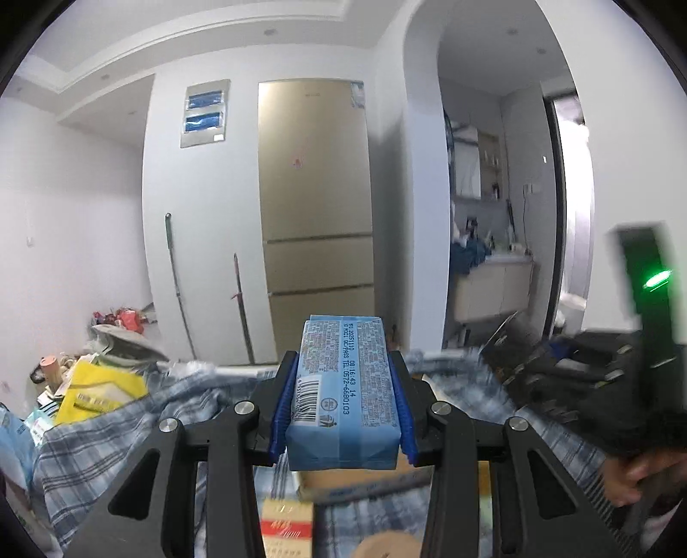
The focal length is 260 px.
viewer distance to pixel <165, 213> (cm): 143.8
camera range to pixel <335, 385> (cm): 9.6
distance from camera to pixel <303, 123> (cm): 104.9
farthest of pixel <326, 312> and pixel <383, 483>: pixel <326, 312>
